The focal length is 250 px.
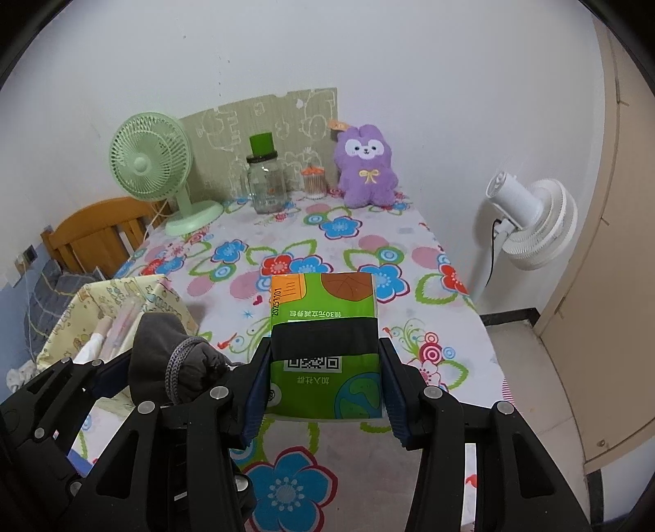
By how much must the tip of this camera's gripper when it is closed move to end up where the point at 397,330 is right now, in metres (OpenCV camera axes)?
(0.084, 0.023, 0.158)

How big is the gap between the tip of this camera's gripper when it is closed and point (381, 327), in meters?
0.179

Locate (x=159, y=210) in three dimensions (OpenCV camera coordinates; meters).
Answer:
(-0.518, -0.218, 0.645)

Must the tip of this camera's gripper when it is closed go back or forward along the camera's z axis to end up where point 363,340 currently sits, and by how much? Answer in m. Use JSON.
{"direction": "back", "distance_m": 0.025}

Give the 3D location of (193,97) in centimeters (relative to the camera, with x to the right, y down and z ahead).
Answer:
(-35.7, -49.6, 47.7)

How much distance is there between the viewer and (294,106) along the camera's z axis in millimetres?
524

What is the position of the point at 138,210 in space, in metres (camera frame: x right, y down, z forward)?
(-0.622, -0.234, 0.644)

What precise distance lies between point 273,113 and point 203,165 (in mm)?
253

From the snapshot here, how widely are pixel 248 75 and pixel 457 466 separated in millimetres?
737

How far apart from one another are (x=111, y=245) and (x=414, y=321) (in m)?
1.072

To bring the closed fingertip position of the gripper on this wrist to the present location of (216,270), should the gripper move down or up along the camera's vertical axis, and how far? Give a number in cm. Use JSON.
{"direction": "up", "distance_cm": 5.4}

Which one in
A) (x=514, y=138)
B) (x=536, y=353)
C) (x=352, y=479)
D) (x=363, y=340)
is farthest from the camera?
(x=536, y=353)

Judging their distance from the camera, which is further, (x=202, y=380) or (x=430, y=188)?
(x=430, y=188)

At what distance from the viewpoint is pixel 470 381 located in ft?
0.727

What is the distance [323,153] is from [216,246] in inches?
14.51

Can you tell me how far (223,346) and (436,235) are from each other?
0.715 m

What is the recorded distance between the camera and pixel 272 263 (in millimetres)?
412

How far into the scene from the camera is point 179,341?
110 millimetres

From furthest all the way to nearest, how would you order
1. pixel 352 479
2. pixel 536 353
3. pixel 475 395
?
pixel 536 353 > pixel 475 395 > pixel 352 479

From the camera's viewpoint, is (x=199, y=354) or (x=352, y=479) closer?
(x=199, y=354)

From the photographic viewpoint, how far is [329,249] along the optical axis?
428 millimetres

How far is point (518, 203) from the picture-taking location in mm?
484

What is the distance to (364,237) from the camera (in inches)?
17.80

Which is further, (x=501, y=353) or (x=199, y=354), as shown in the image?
(x=501, y=353)

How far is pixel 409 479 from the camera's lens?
15.8 cm

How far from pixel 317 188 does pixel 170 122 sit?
38.7 cm

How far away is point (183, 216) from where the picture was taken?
1.896 feet
